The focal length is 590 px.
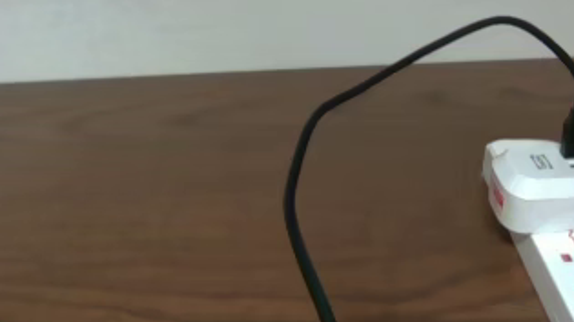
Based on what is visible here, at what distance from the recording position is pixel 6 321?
0.339 metres

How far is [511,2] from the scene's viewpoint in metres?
0.585

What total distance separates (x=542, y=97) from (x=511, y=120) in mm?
57

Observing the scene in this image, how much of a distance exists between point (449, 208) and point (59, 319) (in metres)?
0.254

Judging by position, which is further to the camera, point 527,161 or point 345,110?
point 345,110

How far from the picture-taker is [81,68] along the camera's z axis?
0.635m

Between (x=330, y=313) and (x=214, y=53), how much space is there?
37.4 centimetres

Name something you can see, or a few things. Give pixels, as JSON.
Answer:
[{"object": "cable", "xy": [305, 261]}]

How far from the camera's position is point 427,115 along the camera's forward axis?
0.516 metres

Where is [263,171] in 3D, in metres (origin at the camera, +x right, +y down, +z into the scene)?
(-0.018, 0.008, 0.455)

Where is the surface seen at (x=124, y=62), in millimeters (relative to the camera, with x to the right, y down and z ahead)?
(-171, -104, 630)

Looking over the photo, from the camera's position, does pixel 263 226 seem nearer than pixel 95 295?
No

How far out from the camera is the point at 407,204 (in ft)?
1.335

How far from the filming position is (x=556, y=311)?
0.981ft

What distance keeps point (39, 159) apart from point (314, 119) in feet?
0.770

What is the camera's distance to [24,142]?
52.5 cm

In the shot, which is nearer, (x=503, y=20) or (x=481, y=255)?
(x=481, y=255)

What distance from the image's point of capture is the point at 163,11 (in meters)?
0.602
